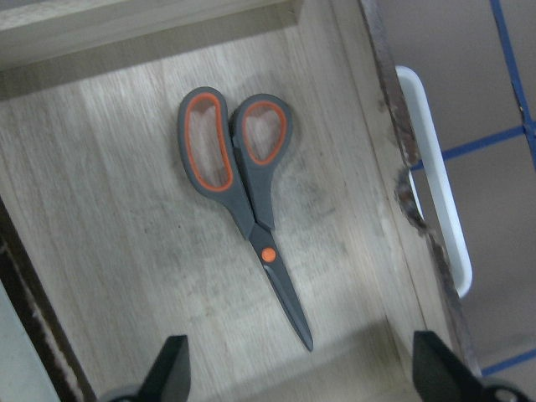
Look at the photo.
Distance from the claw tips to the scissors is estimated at 12.7 centimetres.
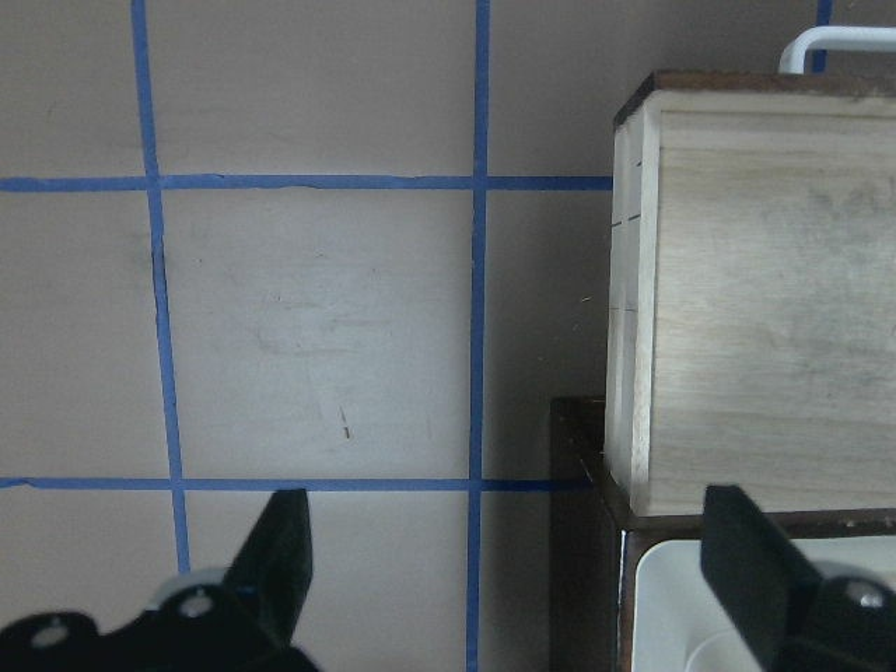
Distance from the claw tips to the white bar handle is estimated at 32.3 centimetres.
